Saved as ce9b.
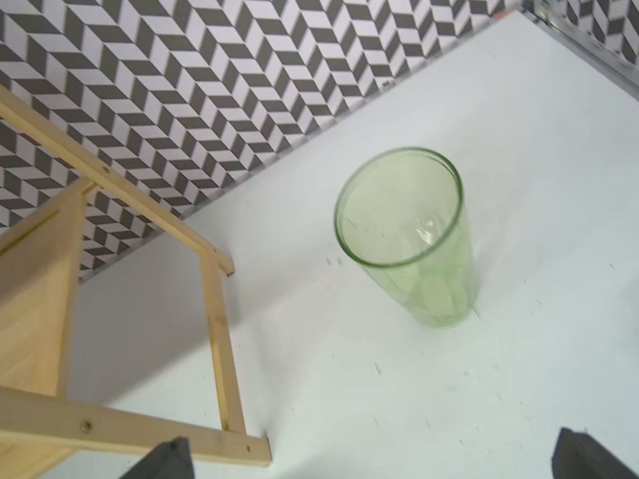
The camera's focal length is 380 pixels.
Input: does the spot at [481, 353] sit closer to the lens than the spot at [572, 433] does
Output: Nope
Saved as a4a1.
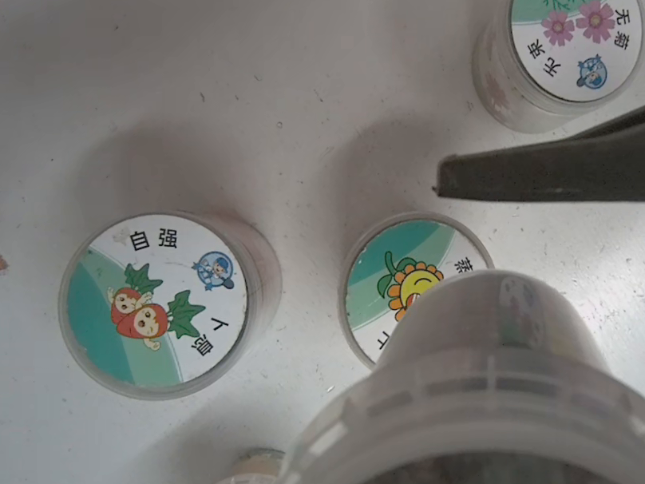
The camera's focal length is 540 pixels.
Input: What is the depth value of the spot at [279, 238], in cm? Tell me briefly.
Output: Looks like 35.8 centimetres.
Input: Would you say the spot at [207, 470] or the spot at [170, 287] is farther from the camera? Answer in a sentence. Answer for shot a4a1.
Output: The spot at [207, 470] is further.
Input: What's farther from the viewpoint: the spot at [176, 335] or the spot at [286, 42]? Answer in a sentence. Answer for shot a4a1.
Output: I'd go with the spot at [286, 42].
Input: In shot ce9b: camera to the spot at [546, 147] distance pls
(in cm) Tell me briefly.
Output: Maybe 35.0 centimetres.
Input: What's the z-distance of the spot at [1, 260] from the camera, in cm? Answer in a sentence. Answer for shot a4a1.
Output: That's 36.5 centimetres.
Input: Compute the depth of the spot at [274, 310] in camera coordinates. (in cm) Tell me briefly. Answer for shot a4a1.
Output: 35.2 centimetres.
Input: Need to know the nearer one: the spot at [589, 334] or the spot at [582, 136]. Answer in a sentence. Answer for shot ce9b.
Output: The closer one is the spot at [589, 334].
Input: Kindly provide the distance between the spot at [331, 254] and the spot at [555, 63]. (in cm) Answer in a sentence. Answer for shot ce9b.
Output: That's roughly 31.5 centimetres.
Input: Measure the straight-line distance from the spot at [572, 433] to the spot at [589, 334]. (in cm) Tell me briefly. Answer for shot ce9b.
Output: Just about 23.1 centimetres.
